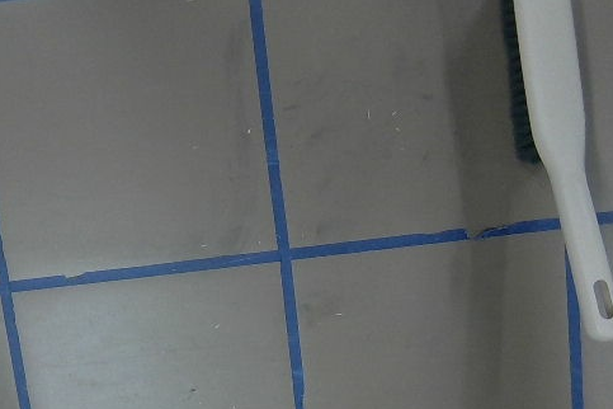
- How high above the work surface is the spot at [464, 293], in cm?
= 0.0
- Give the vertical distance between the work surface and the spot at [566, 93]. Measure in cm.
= 5.3
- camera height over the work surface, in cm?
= 49.8
